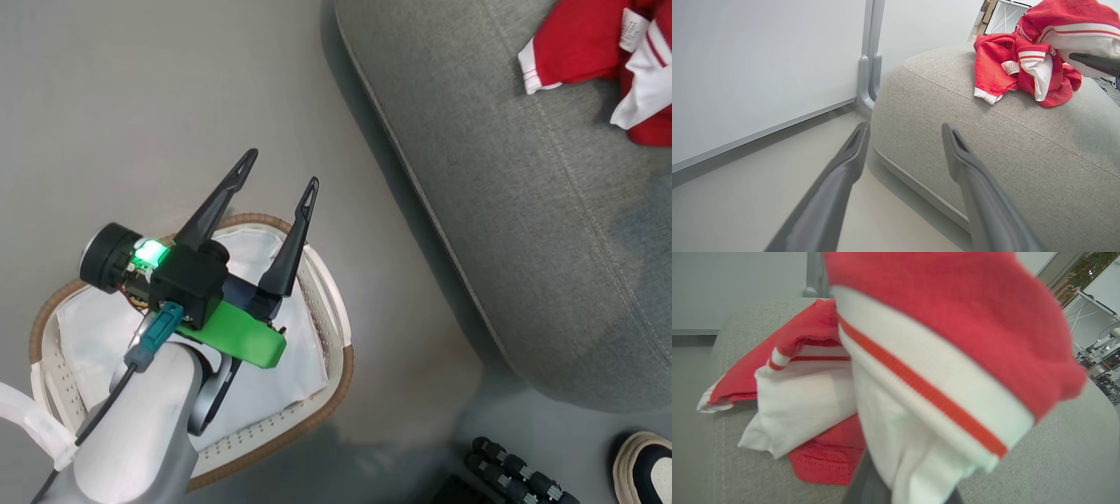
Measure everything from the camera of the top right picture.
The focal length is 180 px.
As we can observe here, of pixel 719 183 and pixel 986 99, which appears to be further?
pixel 719 183

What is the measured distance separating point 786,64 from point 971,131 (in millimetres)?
437

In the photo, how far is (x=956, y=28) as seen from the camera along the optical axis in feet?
3.371

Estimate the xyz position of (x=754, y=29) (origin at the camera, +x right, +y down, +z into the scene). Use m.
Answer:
(-0.278, -0.190, 0.340)

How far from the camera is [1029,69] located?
263 millimetres

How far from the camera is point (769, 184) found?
17.36 inches

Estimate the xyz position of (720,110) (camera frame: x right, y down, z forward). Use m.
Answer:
(-0.368, -0.032, 0.370)

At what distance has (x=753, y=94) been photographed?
40.6cm

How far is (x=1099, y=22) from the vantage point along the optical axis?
0.707 ft

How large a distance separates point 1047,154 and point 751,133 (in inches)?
24.15

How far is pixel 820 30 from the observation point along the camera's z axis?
444mm

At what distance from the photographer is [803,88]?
0.494 metres

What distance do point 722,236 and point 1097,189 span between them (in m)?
0.636

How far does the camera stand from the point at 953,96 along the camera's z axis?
306 mm

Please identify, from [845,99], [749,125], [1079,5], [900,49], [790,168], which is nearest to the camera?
[1079,5]

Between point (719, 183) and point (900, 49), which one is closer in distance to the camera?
point (719, 183)

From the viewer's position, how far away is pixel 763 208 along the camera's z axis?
0.398m

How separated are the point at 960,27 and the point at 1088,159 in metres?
1.066

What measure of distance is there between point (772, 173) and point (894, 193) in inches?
12.50

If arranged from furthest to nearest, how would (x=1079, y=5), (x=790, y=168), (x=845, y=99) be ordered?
(x=845, y=99) > (x=790, y=168) > (x=1079, y=5)

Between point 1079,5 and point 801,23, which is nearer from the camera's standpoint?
point 1079,5

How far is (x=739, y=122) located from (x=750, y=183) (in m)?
0.149

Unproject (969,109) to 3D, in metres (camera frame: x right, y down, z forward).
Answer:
(0.123, -0.027, 0.292)
